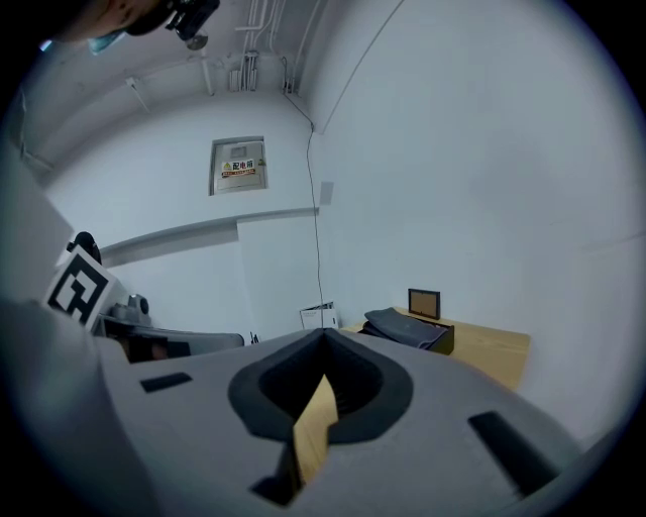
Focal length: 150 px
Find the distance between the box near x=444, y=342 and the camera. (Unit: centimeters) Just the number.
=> 28.7
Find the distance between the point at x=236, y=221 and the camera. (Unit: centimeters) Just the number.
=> 108.5
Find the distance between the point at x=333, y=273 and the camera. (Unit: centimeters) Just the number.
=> 126.5
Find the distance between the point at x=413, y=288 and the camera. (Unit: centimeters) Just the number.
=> 60.2
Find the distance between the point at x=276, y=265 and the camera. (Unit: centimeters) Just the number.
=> 112.2
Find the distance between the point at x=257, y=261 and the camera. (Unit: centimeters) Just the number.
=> 108.0
